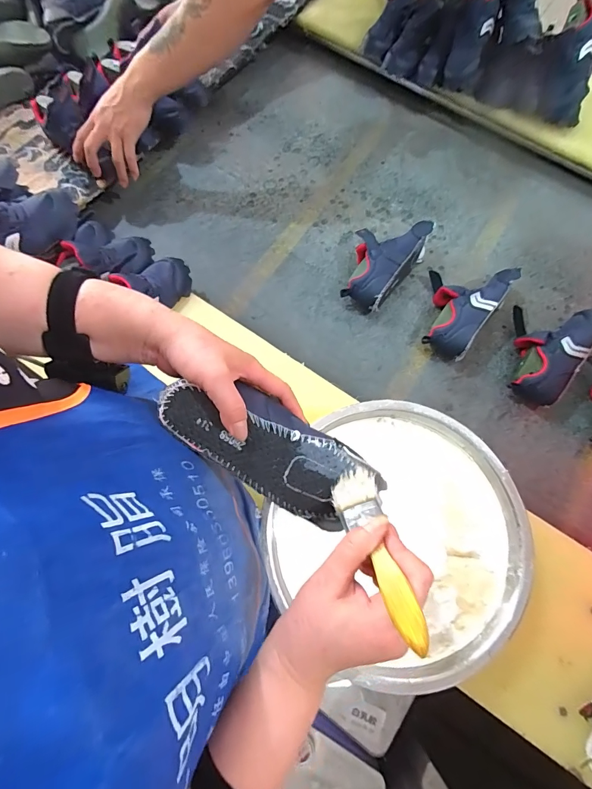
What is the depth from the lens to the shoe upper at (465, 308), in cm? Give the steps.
Opposite edges: (428, 273), (521, 273)
True span across the view ≈ 17.3 cm
Span in pixels = 521 - 428 = 93 px
Focal length ≈ 370 px
Depth = focal length × true span / span in pixels = 370 × 17.3 / 93 = 68.8 cm
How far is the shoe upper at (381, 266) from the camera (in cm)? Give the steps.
Opposite edges: (341, 296), (434, 223)
True span across the view ≈ 22.9 cm
Span in pixels = √((434 - 341)² + (296 - 223)²) = 118 px
Depth = focal length × true span / span in pixels = 370 × 22.9 / 118 = 71.8 cm
